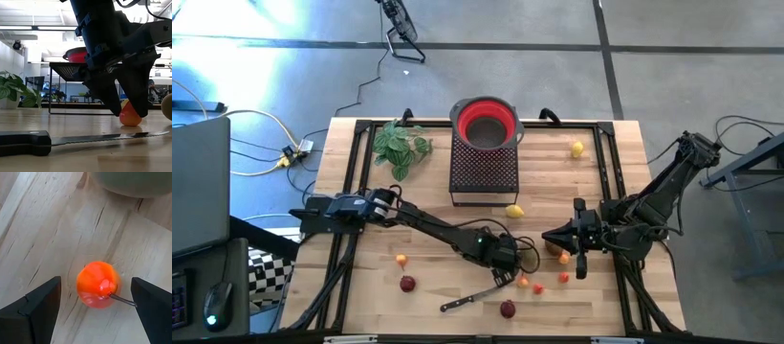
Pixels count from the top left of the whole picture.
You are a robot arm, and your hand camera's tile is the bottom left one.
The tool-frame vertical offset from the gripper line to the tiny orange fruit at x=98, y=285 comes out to 7 mm up.
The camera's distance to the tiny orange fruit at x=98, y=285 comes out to 97 mm.
